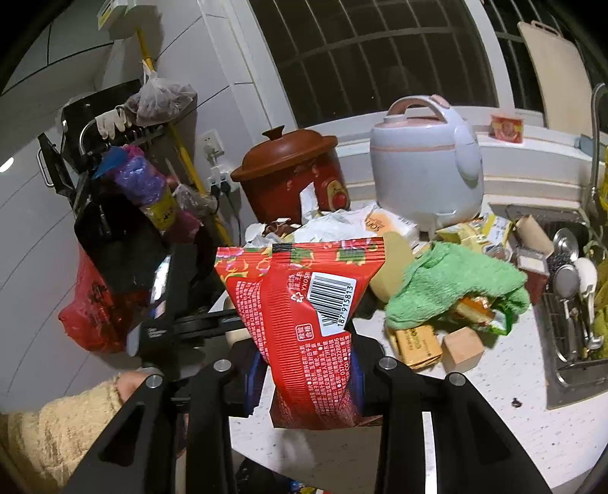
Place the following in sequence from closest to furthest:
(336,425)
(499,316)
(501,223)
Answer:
(336,425) → (499,316) → (501,223)

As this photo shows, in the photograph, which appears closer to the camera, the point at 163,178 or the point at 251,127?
the point at 163,178

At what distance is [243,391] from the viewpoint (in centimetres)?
6.6

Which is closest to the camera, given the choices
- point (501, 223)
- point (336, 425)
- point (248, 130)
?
point (336, 425)

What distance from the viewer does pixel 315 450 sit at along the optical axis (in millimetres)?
174

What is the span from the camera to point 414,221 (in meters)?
0.340

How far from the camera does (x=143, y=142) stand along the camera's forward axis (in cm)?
52.7

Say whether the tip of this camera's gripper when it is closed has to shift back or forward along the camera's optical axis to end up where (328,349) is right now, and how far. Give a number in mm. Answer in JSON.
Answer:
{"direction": "back", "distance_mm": 46}

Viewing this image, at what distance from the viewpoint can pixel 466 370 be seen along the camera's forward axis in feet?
0.583

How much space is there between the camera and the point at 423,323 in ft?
0.698

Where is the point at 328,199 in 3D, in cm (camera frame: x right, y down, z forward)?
(4.1, -11.7, 41.3)

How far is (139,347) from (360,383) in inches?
6.84

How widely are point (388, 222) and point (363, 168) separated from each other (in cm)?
24.0

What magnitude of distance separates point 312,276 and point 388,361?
4.4 cm

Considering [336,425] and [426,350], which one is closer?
[336,425]

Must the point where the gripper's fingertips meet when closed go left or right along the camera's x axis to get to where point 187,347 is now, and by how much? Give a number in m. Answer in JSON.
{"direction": "left", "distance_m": 0.110}

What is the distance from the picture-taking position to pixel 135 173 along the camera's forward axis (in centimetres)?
40.1

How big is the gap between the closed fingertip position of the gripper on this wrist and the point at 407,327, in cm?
13.3

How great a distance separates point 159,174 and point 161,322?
483 millimetres

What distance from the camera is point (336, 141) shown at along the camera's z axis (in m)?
0.405

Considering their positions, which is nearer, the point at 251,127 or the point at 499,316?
the point at 499,316

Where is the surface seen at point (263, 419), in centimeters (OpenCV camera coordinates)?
(-4.8, 17.2, 21.5)

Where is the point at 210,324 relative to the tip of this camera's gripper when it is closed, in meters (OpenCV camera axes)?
(-0.086, 0.017, 0.062)

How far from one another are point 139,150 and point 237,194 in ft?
1.223

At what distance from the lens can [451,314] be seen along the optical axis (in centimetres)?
20.0

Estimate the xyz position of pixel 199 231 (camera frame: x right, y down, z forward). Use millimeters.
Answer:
(-374, -114, 758)

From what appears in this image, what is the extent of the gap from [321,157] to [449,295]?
1.049ft
